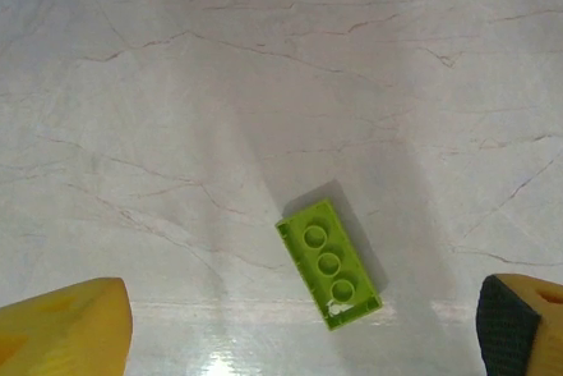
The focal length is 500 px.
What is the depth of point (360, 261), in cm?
26.2
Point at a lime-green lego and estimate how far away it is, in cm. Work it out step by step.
Pixel: (318, 243)
Opposite edges: (301, 211), (357, 318)
Apparent size = sqrt((357 - 301)**2 + (318 - 211)**2) = 121 px
Actual size ~ 6.4 cm
Depth = focal length * actual size / apparent size = 500 * 6.4 / 121 = 26.4 cm
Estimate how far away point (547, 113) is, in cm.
26.4
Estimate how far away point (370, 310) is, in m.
0.262
